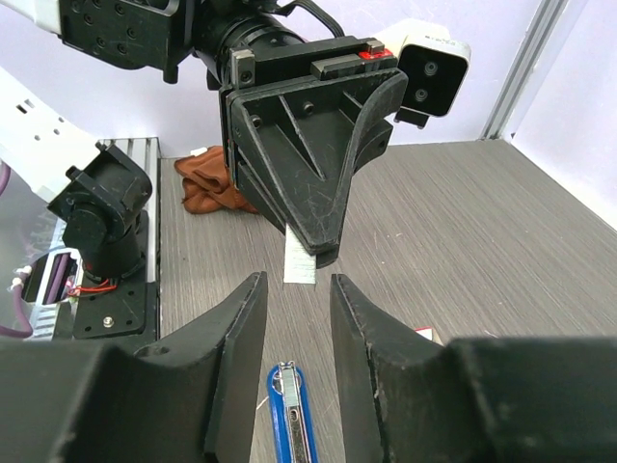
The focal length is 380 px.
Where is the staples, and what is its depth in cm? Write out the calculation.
Location: (300, 263)
Endpoints: (284, 254), (309, 254)
Apparent span = 309 - 284 = 25 px
Real span ≈ 1.0 cm
Depth = focal length * real span / apparent span = 380 * 1.0 / 25 = 15.2 cm
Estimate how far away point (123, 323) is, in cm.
40.0
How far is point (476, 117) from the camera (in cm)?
82.4
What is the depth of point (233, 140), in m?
0.193
